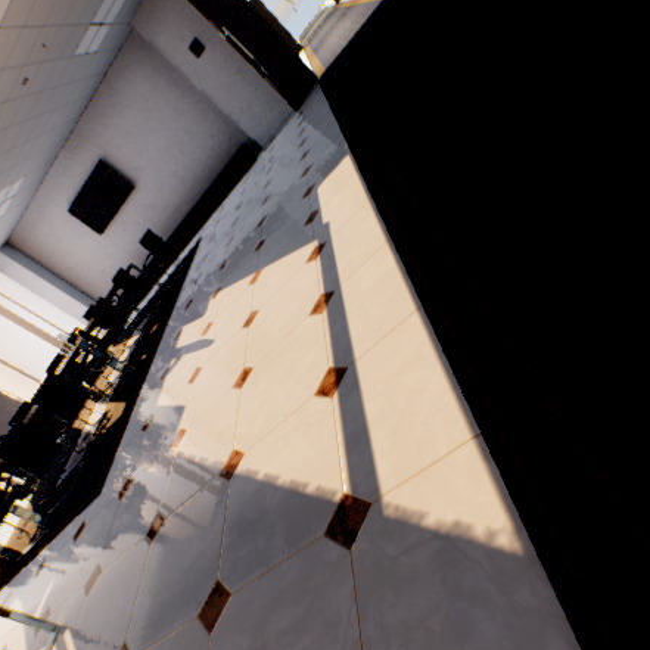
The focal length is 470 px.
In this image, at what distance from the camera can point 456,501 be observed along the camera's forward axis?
4.23ft

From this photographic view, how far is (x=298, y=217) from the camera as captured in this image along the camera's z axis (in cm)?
446

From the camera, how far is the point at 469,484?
1.30m

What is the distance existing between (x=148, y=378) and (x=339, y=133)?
347cm

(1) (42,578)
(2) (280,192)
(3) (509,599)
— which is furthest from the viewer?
(2) (280,192)

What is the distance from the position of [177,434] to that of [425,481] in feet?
8.07

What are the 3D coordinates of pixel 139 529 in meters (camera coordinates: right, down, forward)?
(-1.19, 1.31, 2.86)

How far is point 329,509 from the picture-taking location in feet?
5.43

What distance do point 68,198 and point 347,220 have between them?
29.6 feet

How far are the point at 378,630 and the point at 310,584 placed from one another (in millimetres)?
344

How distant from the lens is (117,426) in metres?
5.07

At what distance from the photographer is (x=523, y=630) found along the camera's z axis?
0.97 metres

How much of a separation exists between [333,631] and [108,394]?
650cm

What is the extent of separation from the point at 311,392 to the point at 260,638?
41.9 inches

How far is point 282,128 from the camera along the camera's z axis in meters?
9.36

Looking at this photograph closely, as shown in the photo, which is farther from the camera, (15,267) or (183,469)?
(15,267)

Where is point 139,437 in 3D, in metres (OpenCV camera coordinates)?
(-1.70, 1.03, 4.17)

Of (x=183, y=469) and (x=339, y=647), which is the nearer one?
(x=339, y=647)

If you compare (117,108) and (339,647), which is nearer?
(339,647)

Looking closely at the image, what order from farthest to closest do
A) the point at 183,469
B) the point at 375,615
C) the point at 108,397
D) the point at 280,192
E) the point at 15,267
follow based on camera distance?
1. the point at 15,267
2. the point at 108,397
3. the point at 280,192
4. the point at 183,469
5. the point at 375,615

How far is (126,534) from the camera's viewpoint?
2990 millimetres

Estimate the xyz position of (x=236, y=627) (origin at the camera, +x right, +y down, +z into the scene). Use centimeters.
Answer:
(-32, 111, 163)

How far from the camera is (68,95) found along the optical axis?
7727mm
